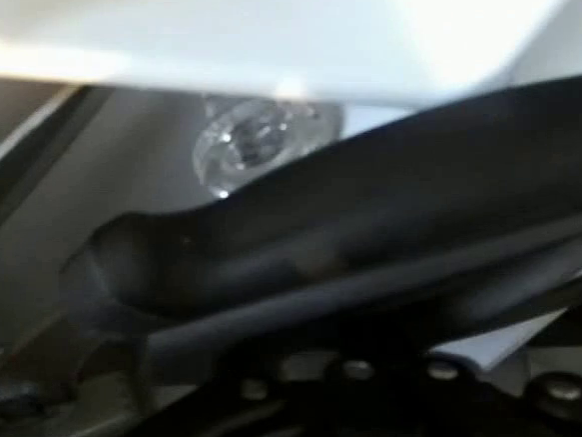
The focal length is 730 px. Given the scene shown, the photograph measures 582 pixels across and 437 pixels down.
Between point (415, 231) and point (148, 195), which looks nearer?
point (415, 231)

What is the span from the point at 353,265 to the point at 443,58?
0.04m

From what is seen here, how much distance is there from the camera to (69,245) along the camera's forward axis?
191mm

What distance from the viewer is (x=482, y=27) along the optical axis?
0.13 meters

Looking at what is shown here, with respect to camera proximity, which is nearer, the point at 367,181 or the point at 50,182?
the point at 367,181

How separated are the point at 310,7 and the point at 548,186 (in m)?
0.05

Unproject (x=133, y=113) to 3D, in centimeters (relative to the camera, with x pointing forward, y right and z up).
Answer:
(16.1, -3.5, 2.3)

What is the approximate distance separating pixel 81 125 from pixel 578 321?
0.882 feet

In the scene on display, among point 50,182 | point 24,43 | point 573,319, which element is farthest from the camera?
point 573,319

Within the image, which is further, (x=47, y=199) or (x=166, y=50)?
(x=47, y=199)

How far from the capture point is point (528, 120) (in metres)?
0.12

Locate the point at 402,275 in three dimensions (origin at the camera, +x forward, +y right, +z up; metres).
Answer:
(0.116, 0.017, -0.009)

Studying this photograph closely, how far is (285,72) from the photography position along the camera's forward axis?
11.7 cm

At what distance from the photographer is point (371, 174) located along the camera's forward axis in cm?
11.3

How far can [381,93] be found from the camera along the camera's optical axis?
0.13 m

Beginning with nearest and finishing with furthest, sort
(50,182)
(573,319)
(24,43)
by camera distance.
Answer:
(24,43) < (50,182) < (573,319)

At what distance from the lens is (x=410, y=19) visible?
13.4 cm

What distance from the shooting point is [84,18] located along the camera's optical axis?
0.330 feet

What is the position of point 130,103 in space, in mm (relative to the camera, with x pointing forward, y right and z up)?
(158, -35, 25)

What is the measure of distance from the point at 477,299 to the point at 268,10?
0.219 ft

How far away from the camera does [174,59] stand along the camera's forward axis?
0.11 m
